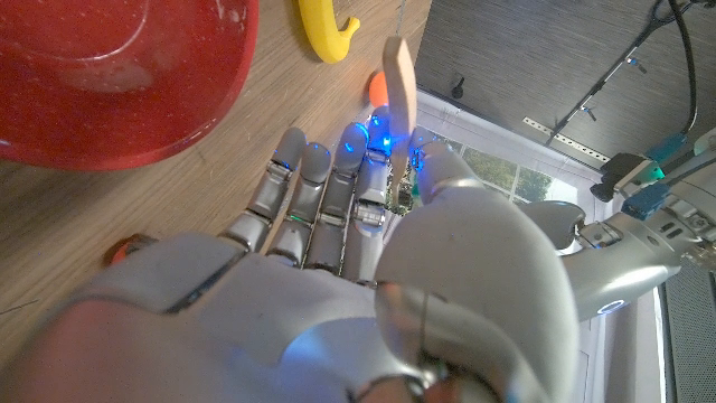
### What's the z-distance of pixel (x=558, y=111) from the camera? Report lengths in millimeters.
Estimated at 1723 mm.

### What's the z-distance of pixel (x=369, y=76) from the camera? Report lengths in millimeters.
Estimated at 531 mm.

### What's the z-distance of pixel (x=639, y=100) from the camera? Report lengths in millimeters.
Estimated at 1486 mm.

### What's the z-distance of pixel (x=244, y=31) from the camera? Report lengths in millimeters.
Estimated at 174 mm.

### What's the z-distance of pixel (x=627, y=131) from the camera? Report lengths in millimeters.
Estimated at 1616 mm.

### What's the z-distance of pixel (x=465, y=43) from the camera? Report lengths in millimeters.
Estimated at 1693 mm.

